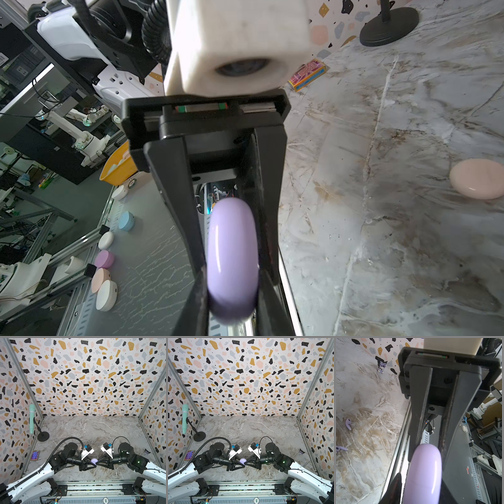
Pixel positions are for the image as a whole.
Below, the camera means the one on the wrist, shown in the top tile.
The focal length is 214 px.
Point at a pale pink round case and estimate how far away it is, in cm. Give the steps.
Pixel: (481, 178)
Edges: (479, 199), (482, 158)
Apparent span = sqrt((482 - 479)^2 + (199 - 158)^2) = 41 px
True span ≈ 4.7 cm
Distance from the camera = focal length * true span / apparent span = 214 * 4.7 / 41 = 24.5 cm
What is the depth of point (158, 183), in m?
0.112
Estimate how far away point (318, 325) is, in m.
0.266
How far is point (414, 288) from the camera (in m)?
0.240
